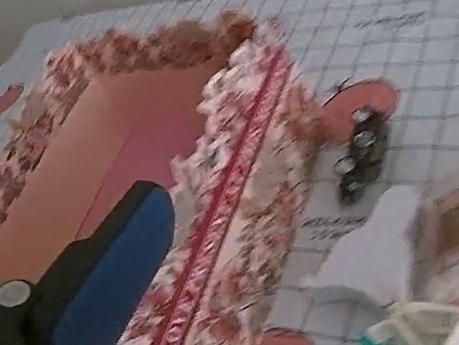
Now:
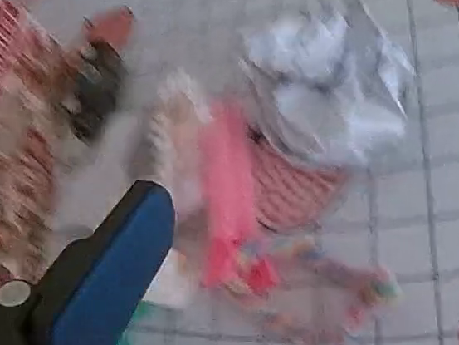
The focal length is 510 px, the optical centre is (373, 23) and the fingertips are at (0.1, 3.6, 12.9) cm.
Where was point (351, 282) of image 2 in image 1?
out of view
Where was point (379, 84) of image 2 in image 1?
out of view
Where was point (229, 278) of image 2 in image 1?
out of view
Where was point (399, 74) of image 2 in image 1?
out of view
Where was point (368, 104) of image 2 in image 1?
out of view
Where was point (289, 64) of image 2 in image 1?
out of view
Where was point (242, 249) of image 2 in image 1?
out of view
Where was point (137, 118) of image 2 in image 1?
[418, 193]
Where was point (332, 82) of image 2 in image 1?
out of view
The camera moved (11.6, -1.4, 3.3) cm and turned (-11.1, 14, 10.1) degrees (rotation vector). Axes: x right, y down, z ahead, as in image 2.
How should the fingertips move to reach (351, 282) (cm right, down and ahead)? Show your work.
Match in image 1: out of view, so can't triangulate
Depth by eye ≈ 23.0 cm
Right of the camera ≈ -1.1 cm
Down from the camera ≈ 12.8 cm
From the fingertips = (right, down, depth) − fingertips = (-1.1, 12.8, 23.0) − (0.1, 3.6, 12.9) = (-1.2, 9.2, 10.1) cm
Between the fingers? no
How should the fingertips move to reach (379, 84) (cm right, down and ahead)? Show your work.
Match in image 1: out of view, so can't triangulate
Depth by eye ≈ 24.4 cm
Right of the camera = (x − centre x) × depth / focal length = (379 − 373) × 24.4 / 510 = 0.3 cm
Down from the camera = (y − centre y) × depth / focal length = (84 − 23) × 24.4 / 510 = 2.9 cm
From the fingertips = (right, down, depth) − fingertips = (0.3, 2.9, 24.4) − (0.1, 3.6, 12.9) = (0.2, -0.7, 11.5) cm
Between the fingers? no
